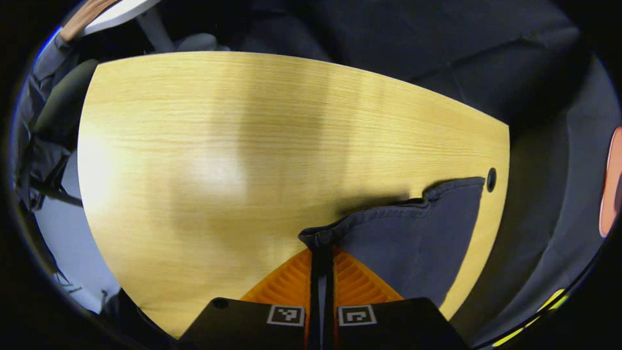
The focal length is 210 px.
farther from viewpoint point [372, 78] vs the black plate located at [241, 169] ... no black plate in view
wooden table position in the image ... [237, 156]
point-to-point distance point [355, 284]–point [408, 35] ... 0.676 metres
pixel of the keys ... no keys in view
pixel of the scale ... scale not found
